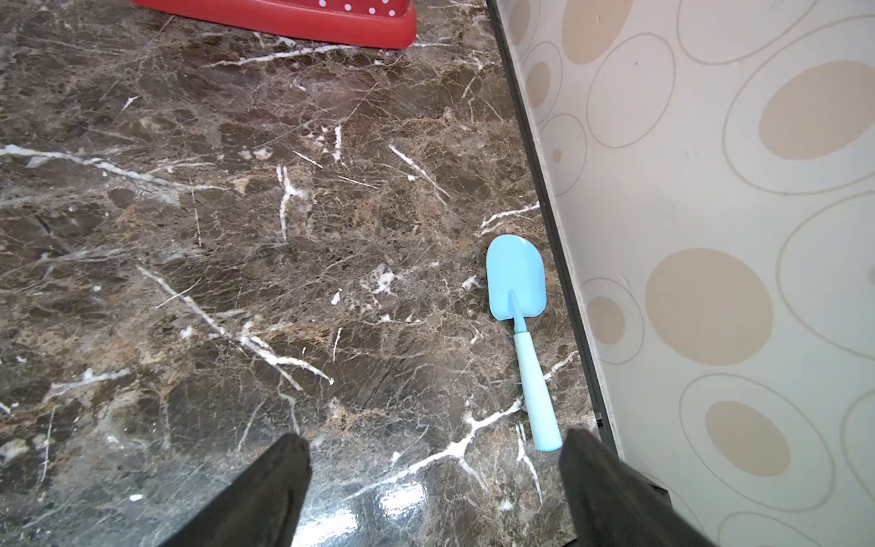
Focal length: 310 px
[request] Viewing this image upside down (turned, not mirrored), which side of the red polka-dot toaster is the pale blue shovel on, left or right?
[reply] left
[request] Wedging a spacer between the red polka-dot toaster and the pale blue shovel, should it be placed just left or right of the pale blue shovel in the image?
[reply] left
